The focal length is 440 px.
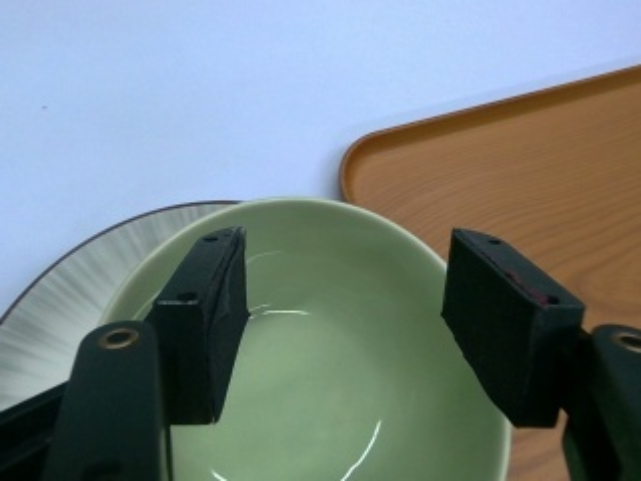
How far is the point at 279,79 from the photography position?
0.854ft

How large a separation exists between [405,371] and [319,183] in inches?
4.31

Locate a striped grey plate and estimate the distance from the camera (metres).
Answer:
[71,291], 0.171 metres

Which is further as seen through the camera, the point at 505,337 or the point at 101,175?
the point at 101,175

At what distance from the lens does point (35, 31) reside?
0.802 ft

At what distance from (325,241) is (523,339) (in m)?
0.09

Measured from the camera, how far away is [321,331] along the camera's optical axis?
0.18m

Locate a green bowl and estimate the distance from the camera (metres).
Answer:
(331,351), 0.183 metres

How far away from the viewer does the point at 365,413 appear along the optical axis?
0.18m

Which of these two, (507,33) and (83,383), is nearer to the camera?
(83,383)

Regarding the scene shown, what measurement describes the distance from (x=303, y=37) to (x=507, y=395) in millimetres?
256

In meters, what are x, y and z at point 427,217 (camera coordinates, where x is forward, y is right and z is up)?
(0.235, 0.057, 0.012)

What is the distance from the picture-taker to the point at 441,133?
0.26 metres

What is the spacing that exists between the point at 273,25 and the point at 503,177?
17.2 centimetres

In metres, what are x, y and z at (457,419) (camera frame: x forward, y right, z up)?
(0.151, 0.047, -0.062)

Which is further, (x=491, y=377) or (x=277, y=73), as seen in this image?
(x=277, y=73)

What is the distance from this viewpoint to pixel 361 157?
24.1 centimetres

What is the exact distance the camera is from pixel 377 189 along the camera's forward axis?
0.24 metres

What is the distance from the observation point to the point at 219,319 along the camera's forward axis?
0.262 feet
